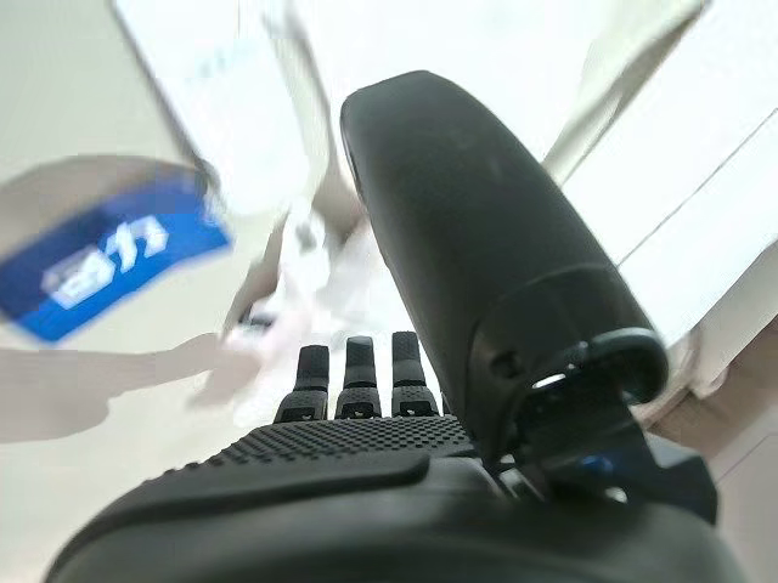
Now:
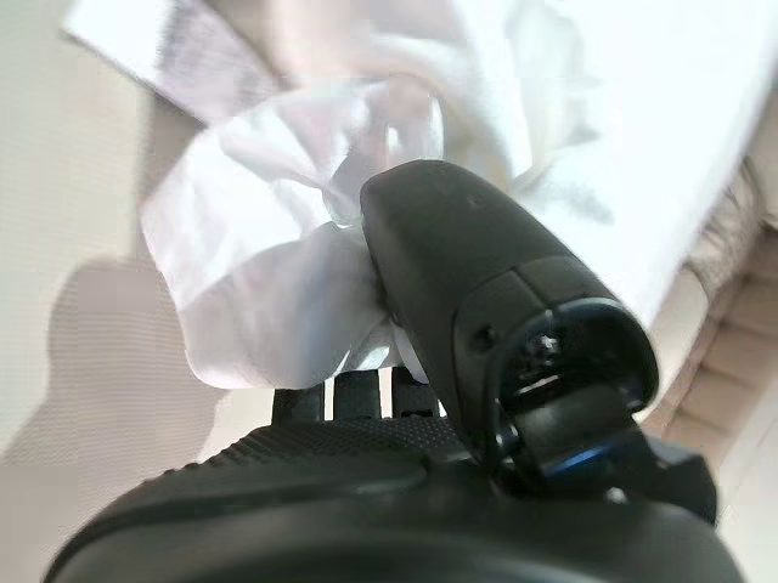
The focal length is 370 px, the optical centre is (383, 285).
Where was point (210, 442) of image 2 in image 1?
[0, 444]
